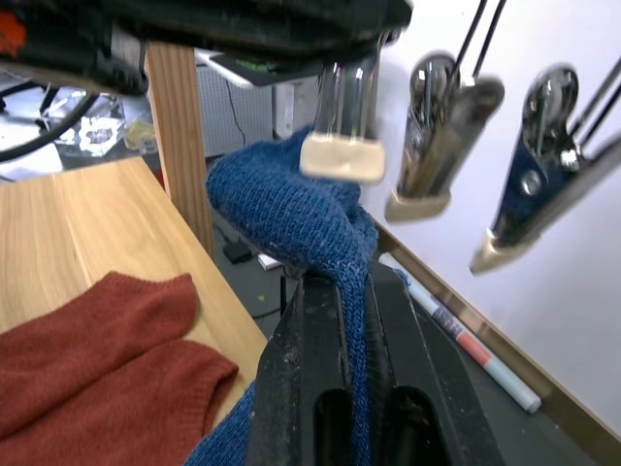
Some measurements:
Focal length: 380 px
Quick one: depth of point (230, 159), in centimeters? 9.7 centimeters.
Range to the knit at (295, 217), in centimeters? 8.4 centimeters.
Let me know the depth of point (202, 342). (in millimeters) 285 millimeters.
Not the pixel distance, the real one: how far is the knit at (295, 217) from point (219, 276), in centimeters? 27.4 centimeters.
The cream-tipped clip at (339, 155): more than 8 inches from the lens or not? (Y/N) N.
